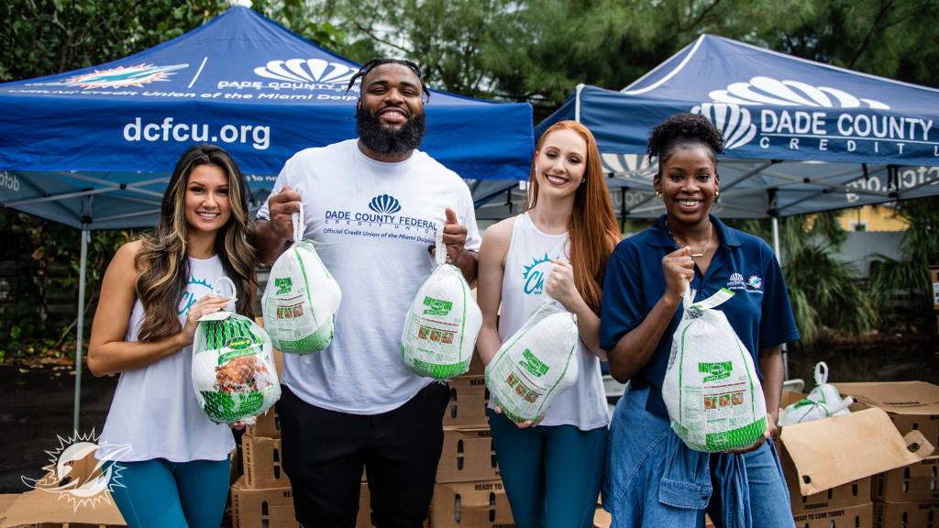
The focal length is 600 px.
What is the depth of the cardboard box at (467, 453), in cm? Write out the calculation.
Edges: (436, 475), (499, 475)
Real span ≈ 32.9 cm
Apparent span = 499 - 436 = 63 px
Depth = focal length · real span / apparent span = 600 · 32.9 / 63 = 313.3 cm
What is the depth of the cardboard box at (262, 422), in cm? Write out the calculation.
Edges: (245, 432), (280, 432)
Real span ≈ 18.3 cm
Apparent span = 280 - 245 = 35 px
Depth = focal length · real span / apparent span = 600 · 18.3 / 35 = 313.7 cm
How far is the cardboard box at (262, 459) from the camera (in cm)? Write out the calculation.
Edges: (265, 437), (265, 488)
Real span ≈ 26.5 cm
Apparent span = 488 - 437 = 51 px
Depth = focal length · real span / apparent span = 600 · 26.5 / 51 = 311.8 cm
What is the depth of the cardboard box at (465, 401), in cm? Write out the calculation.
Edges: (465, 375), (465, 428)
Real span ≈ 28.3 cm
Apparent span = 428 - 375 = 53 px
Depth = focal length · real span / apparent span = 600 · 28.3 / 53 = 320.4 cm
